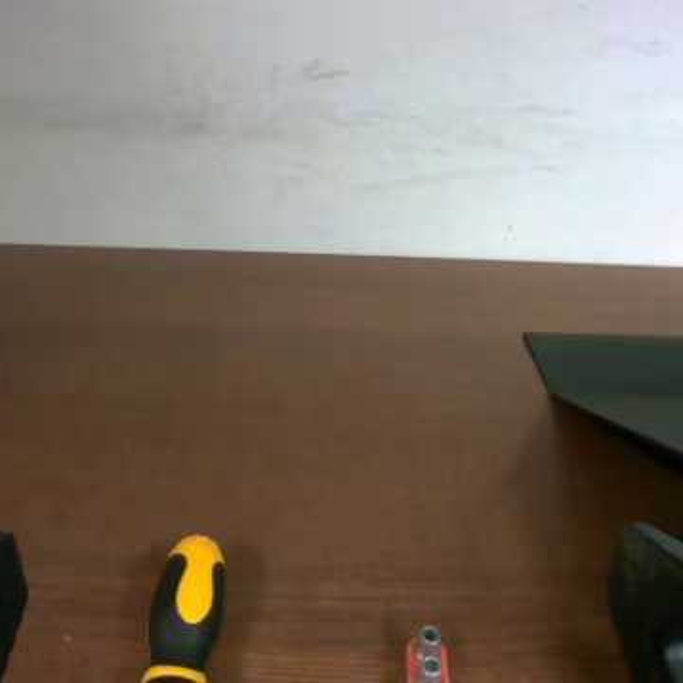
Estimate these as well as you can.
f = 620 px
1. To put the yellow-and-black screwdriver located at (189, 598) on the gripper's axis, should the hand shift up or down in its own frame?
down
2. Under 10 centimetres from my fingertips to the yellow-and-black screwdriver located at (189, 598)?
nope
